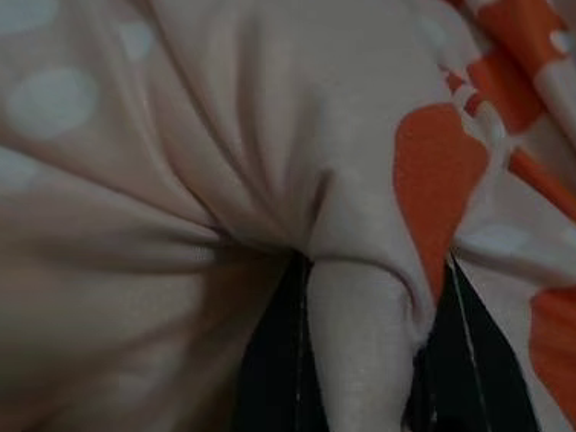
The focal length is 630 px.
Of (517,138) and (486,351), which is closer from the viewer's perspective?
(486,351)

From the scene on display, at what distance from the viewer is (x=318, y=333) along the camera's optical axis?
0.072 metres

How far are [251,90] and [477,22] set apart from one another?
11.6cm

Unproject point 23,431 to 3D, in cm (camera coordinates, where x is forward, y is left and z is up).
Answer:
(9.7, 4.0, -3.2)

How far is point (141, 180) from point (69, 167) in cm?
1.1

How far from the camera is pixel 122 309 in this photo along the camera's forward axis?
0.096 meters

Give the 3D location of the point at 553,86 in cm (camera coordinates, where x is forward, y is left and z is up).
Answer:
(16.2, -7.2, 3.5)

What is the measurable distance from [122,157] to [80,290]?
0.021m

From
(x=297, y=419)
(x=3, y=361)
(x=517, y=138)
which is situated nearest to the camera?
(x=297, y=419)

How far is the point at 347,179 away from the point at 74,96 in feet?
0.155

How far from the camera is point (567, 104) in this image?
0.524ft

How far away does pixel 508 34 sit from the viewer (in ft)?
0.565

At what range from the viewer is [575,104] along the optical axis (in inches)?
6.32

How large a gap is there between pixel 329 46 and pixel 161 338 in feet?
0.177

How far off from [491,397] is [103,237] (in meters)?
0.059

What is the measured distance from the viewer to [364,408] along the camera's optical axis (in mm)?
67

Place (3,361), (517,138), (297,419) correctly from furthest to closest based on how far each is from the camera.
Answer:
(517,138)
(3,361)
(297,419)

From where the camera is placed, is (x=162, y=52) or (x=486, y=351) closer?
(x=486, y=351)

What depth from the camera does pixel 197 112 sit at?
0.097 m

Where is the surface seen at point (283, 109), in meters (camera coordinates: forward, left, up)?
(0.090, 0.001, 0.016)

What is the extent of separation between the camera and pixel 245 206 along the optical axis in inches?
3.69

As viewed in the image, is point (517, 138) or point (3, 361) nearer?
point (3, 361)

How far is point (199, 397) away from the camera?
0.097 meters
